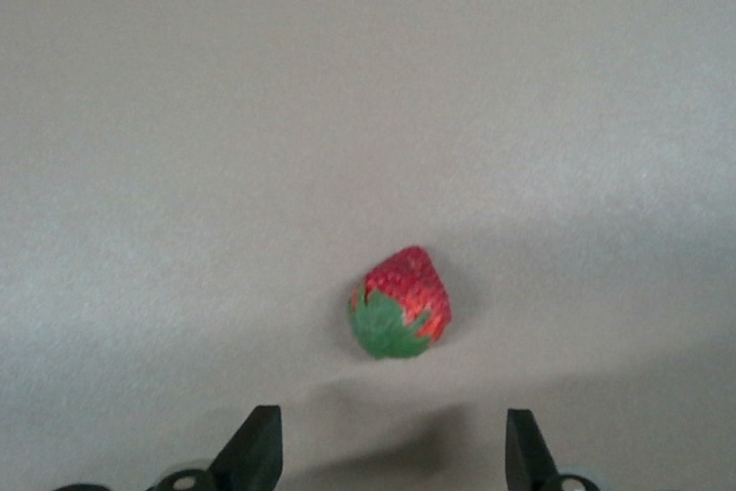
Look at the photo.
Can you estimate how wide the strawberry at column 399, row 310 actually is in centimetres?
Around 3.1 centimetres.
